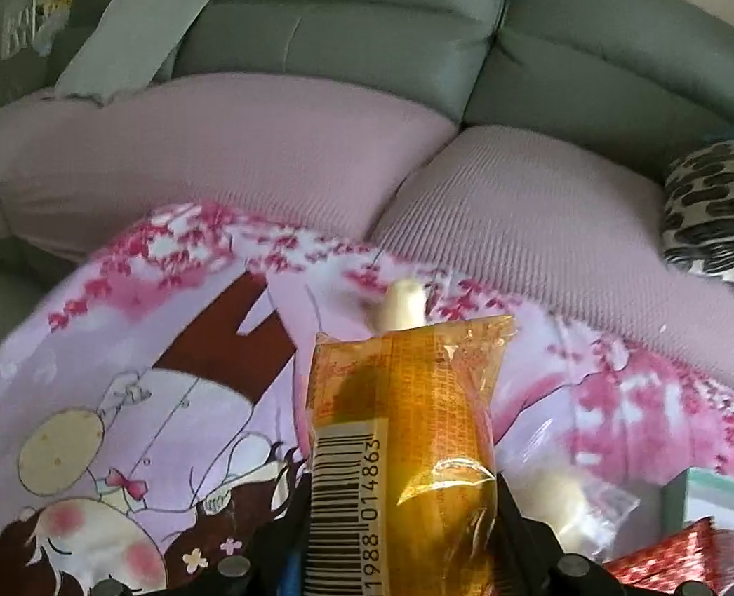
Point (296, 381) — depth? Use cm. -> 26.2 cm from the camera.
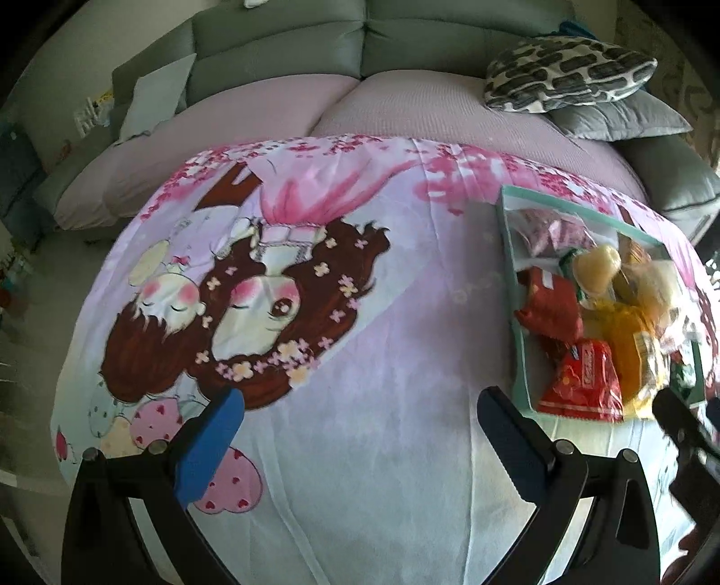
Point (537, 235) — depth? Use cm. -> 20.2 cm from the camera.
